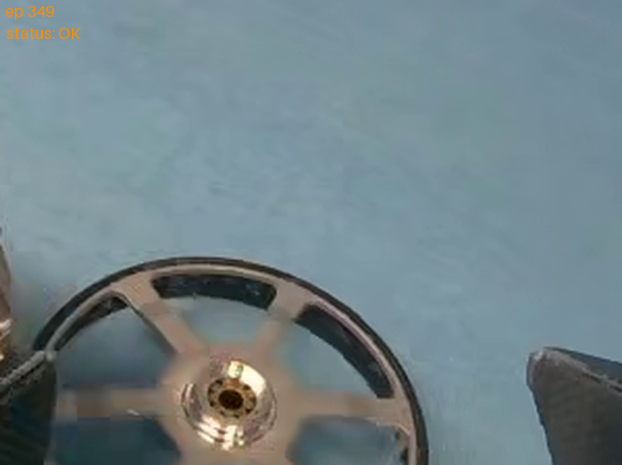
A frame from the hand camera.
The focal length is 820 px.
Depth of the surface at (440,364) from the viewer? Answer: 8.2 in
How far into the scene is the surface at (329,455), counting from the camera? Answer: 7.5 in
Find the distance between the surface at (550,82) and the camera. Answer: 10.7 in
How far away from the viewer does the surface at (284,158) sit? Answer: 9.6 in
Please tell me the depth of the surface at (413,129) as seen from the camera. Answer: 10.0 in
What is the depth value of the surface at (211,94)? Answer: 10.0 in
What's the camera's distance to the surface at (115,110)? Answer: 9.7 in
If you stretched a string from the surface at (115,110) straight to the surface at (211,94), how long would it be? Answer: 1.2 in
